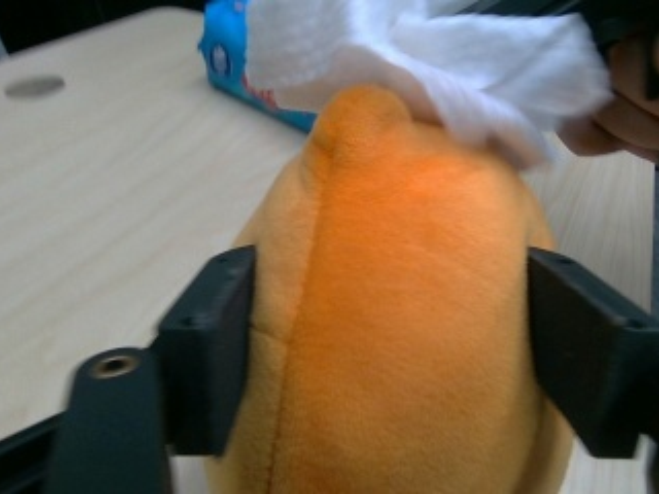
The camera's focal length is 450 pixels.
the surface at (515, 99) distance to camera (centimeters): 10.9
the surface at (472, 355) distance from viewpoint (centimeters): 7.8
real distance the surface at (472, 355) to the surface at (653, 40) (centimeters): 10.9
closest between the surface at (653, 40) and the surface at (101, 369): surface at (101, 369)
